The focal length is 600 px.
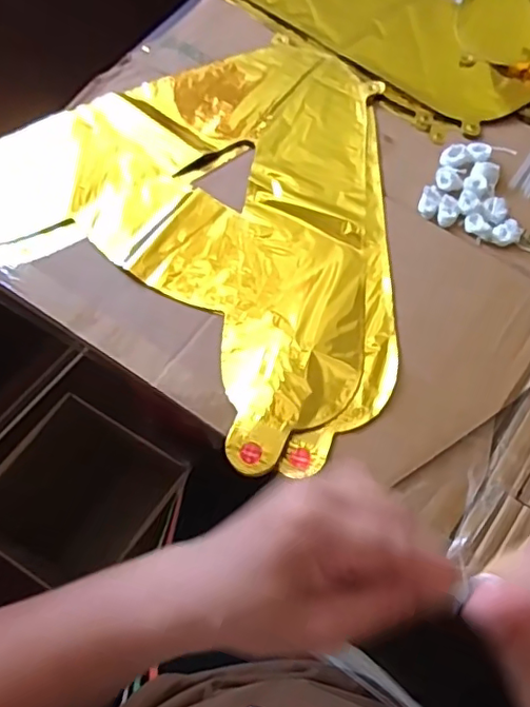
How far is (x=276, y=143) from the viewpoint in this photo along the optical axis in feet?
1.84

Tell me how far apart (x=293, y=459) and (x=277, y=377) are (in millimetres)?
66

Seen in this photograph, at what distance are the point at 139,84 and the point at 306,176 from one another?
7.78 inches

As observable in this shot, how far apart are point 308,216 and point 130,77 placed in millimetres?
244

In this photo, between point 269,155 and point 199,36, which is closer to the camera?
point 269,155

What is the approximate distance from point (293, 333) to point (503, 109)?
307 millimetres

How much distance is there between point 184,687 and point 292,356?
0.29 meters

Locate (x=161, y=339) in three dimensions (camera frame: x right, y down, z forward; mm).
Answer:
(-78, -8, 481)

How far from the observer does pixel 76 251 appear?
528mm

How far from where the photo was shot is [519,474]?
1.345 ft

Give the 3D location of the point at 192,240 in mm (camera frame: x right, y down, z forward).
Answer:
(-57, -90, 520)

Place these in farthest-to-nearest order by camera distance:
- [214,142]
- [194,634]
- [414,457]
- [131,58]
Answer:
[131,58] > [214,142] > [414,457] > [194,634]

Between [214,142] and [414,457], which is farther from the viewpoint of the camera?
[214,142]

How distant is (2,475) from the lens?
3.008 feet

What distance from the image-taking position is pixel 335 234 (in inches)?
20.09

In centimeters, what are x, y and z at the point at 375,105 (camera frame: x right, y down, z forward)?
(10.6, -22.5, 57.7)

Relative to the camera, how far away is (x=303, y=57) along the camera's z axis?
2.017 ft

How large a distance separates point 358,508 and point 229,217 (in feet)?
1.13

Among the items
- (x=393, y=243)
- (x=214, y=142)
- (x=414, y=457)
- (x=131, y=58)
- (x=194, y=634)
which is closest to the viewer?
(x=194, y=634)

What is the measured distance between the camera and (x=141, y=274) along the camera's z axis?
1.677ft

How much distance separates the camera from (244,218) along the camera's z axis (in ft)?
1.72

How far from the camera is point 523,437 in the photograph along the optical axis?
16.59 inches

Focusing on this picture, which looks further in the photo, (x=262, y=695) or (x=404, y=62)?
(x=404, y=62)
